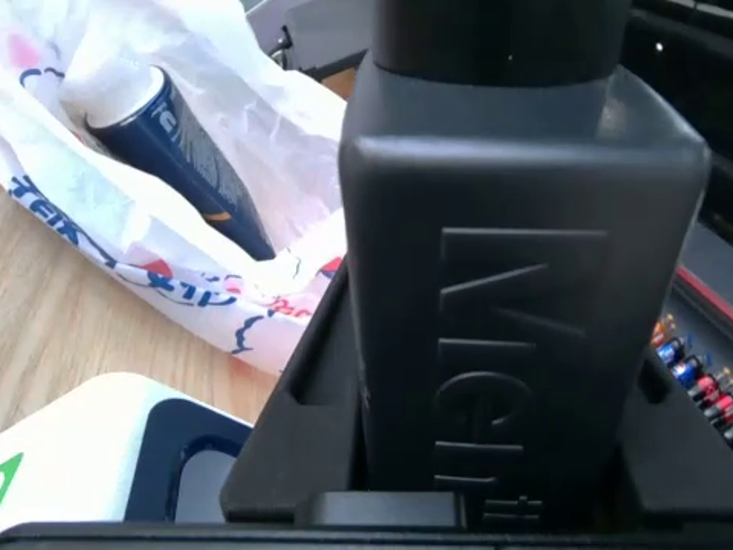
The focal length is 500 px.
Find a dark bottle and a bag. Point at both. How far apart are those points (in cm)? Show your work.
Dark bottle: at (516, 155), depth ≈ 4.9 cm
Bag: at (242, 300), depth ≈ 25.2 cm
Difference across the image ≈ 10.5 cm
Depth difference = 25.2 - 4.9 = 20.3 cm
Total distance = √(difference across the image² + depth difference²) = √(10.5² + 20.3²) = 22.9 cm
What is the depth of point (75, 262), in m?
0.240
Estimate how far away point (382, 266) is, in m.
0.056
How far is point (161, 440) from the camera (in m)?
0.130
